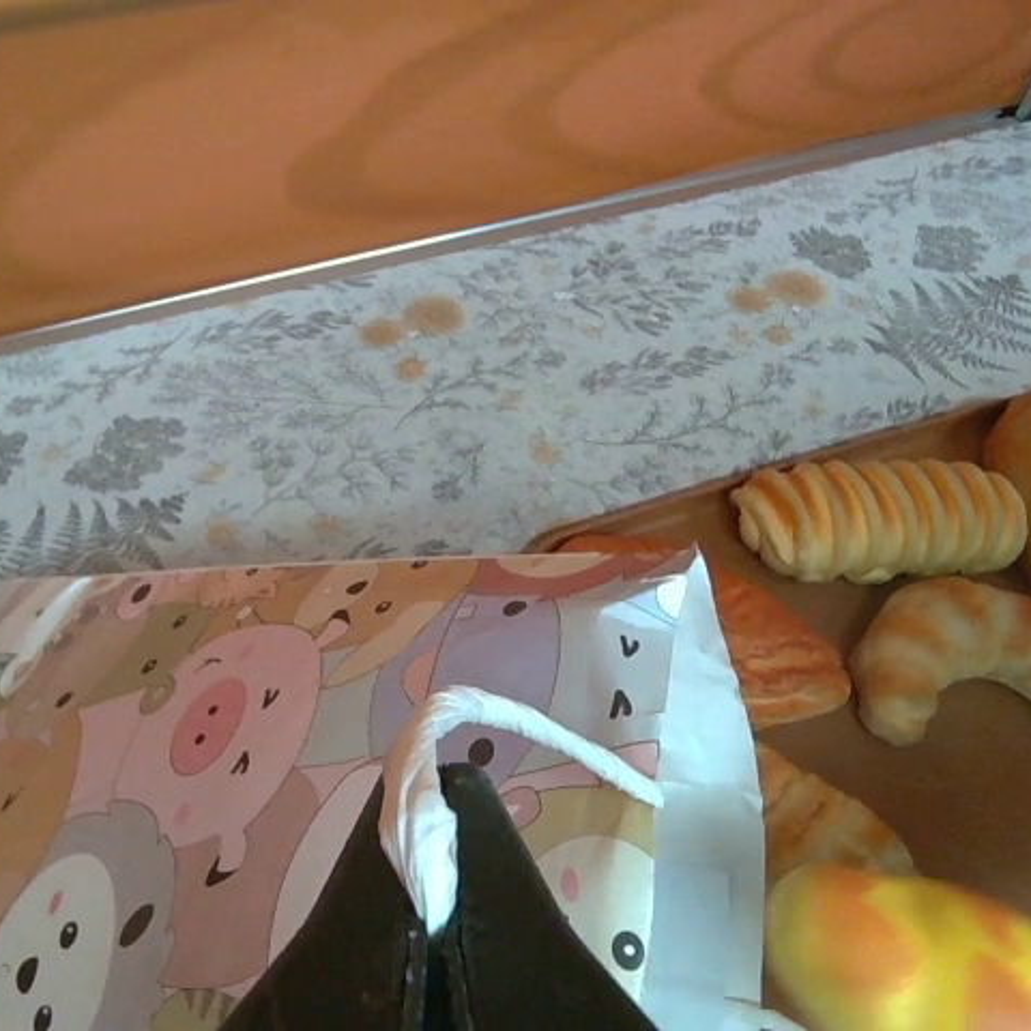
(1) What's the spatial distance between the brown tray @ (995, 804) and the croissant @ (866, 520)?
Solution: The distance is about 139 mm.
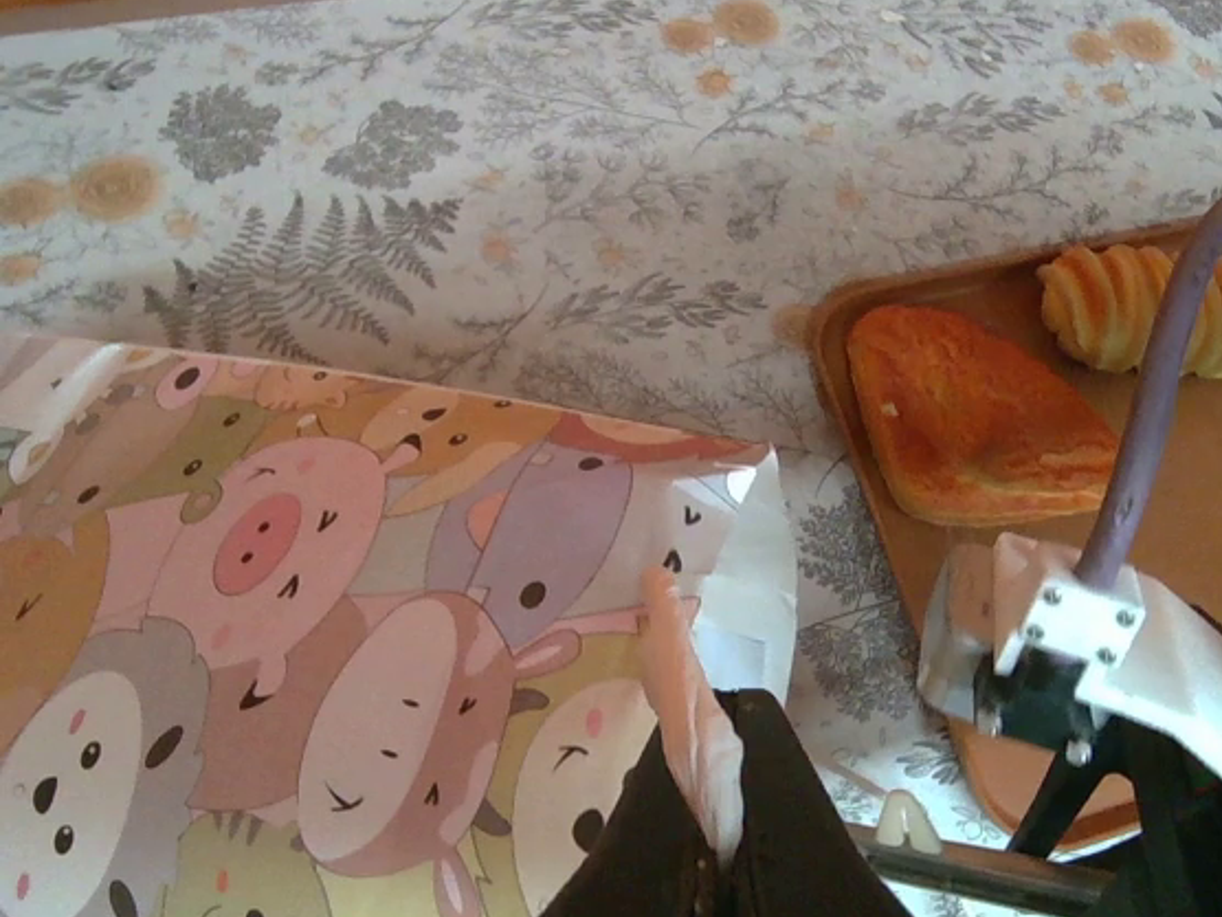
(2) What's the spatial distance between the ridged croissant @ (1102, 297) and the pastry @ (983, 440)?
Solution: The distance is about 104 mm.
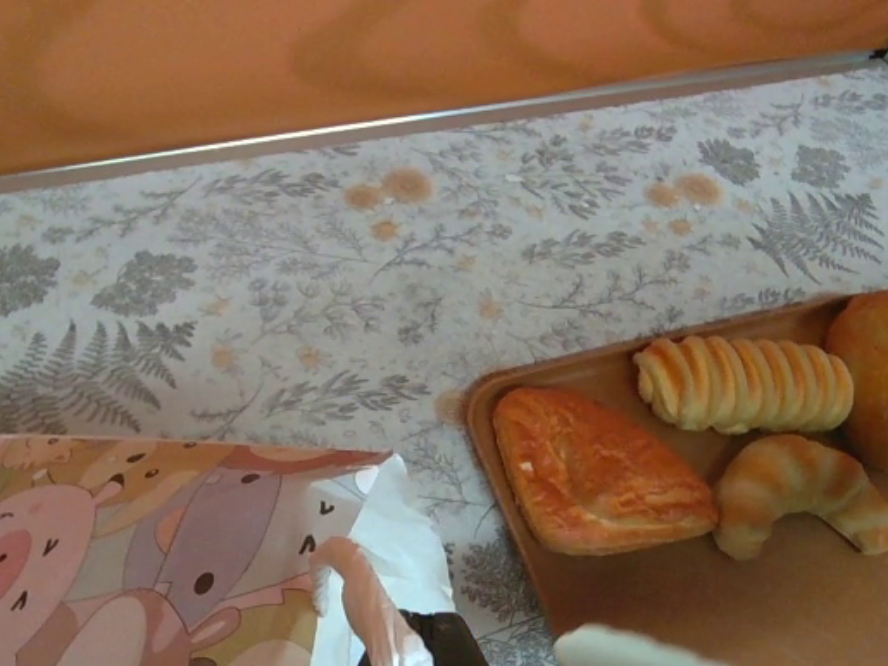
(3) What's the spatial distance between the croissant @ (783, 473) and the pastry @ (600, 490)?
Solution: The distance is about 119 mm.
